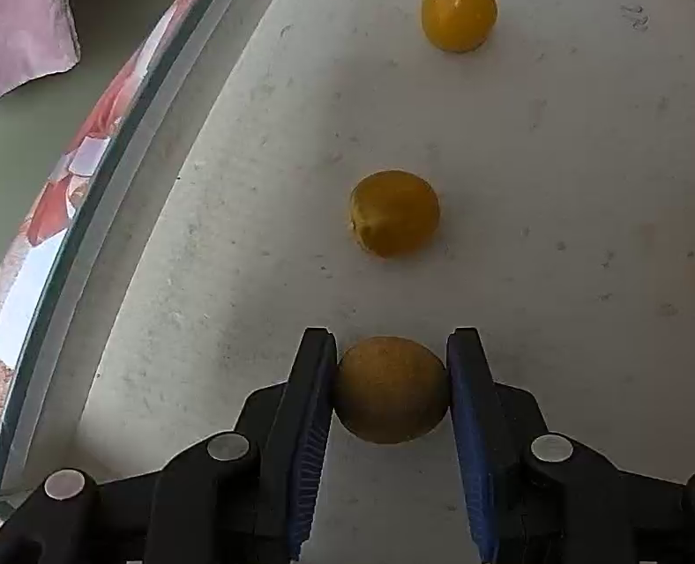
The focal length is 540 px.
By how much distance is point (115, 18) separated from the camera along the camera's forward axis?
0.524 m

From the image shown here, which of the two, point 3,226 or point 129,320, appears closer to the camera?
point 129,320

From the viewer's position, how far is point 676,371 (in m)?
0.131

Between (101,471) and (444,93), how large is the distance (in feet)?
0.481

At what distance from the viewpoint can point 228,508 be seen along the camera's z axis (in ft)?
0.235

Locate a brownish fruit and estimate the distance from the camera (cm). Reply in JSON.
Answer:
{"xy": [392, 389], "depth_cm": 10.8}

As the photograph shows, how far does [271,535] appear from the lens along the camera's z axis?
0.067m

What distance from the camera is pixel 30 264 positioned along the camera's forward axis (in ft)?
0.506

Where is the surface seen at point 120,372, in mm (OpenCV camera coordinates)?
(-63, 26, 141)

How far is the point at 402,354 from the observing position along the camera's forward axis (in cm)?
11.2

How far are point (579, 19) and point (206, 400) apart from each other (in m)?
0.164

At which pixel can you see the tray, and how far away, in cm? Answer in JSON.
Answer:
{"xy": [564, 132], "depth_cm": 14.5}

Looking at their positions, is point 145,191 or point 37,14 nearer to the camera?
point 145,191

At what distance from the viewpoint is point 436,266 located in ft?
0.461

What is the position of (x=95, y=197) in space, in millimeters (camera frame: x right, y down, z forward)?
(-60, -18, 118)

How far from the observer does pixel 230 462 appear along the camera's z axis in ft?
0.251

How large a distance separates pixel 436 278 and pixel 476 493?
7.2 centimetres

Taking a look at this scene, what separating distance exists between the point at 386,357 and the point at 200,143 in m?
0.086

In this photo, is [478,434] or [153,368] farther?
[153,368]
